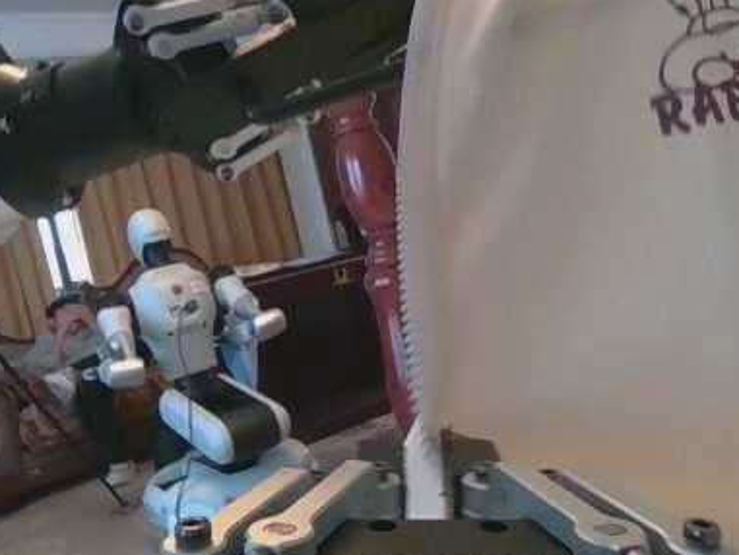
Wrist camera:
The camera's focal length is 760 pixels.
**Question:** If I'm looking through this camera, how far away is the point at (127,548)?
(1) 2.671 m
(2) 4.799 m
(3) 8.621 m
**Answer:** (1)

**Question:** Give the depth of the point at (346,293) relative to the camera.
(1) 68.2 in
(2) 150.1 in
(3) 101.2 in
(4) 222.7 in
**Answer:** (2)

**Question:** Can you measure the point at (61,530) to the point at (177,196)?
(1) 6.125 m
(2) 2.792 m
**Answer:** (2)

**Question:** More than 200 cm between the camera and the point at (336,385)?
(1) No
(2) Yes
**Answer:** (2)

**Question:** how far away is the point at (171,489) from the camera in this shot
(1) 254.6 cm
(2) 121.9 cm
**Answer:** (1)

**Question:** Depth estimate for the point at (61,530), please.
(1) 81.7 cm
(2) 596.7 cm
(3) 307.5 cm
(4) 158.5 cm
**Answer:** (3)

